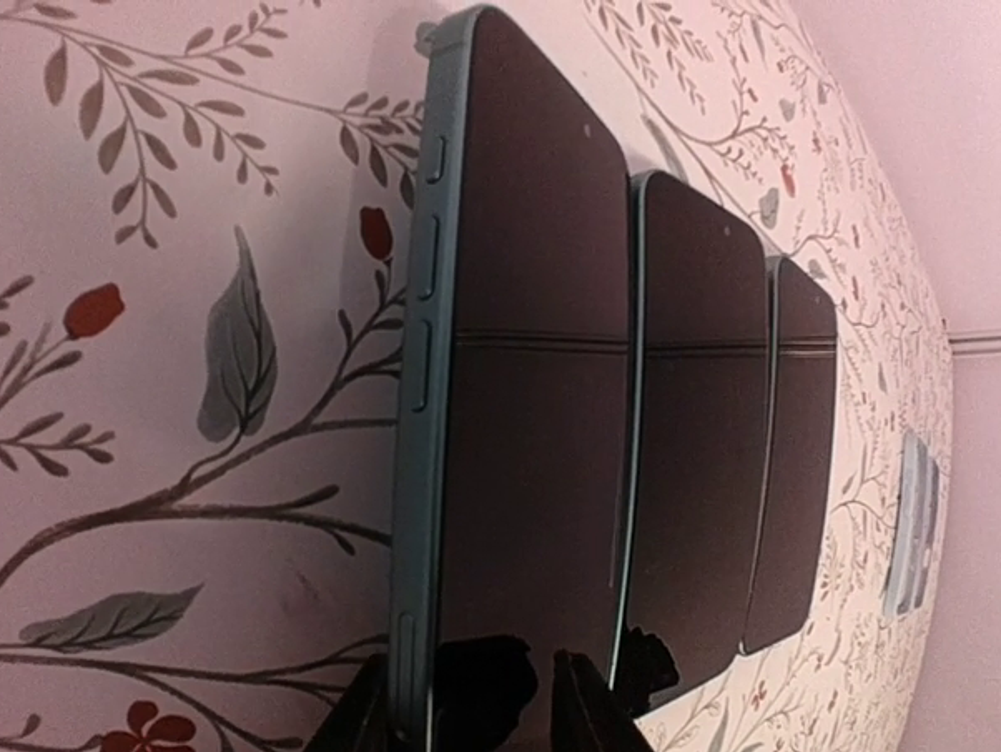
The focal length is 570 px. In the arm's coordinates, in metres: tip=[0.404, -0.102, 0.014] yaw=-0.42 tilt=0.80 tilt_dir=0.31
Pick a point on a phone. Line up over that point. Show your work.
Phone: at (512, 478)
Spot straight below the gripper: (478, 678)
Gap right in the image ≈ 0.005 m
Gap up in the image ≈ 0.037 m
Image right, in the arm's axes = (cos(yaw), sin(yaw)) = (cos(-0.42), sin(-0.42)) = (0.913, -0.408)
Image up, in the arm's axes = (-sin(yaw), cos(yaw)) = (0.408, 0.913)
Move = gap right × image right + gap up × image up = 0.005 × (0.913, -0.408) + 0.037 × (0.408, 0.913) = (0.020, 0.032) m
New position = tip + move = (0.404, -0.102) + (0.020, 0.032) = (0.424, -0.070) m
Length of the move = √(0.020² + 0.032²) = 0.038 m
Already lined up (within 0.02 m)? 0.038 ≥ 0.02, so no
